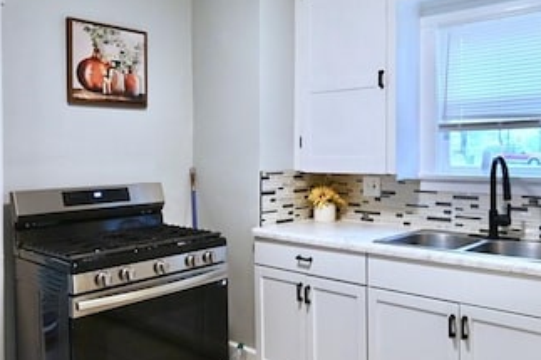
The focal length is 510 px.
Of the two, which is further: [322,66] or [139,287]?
[322,66]

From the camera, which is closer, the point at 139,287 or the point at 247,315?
the point at 139,287

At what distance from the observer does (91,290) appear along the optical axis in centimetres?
213

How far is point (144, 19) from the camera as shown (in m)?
3.10

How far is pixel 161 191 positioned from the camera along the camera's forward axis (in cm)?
307

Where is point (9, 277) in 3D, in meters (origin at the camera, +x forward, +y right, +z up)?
(2.60, -1.20, -0.45)

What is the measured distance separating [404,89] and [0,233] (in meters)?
2.09

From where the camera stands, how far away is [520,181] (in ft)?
7.92

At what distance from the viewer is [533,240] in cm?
234

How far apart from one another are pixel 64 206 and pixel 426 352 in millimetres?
1855

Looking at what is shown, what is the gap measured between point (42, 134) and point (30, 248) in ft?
1.99

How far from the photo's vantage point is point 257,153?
2934 mm

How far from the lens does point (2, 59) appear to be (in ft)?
8.43

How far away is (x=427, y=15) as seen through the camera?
2746 millimetres

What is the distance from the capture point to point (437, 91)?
9.09 feet

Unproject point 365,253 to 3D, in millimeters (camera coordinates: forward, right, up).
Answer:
(2357, 453, -343)

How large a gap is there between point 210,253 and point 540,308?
149cm

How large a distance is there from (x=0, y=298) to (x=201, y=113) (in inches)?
56.8

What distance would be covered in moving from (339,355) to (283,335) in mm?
376

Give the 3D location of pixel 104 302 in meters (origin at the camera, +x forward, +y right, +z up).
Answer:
(2.16, -0.64, -0.48)
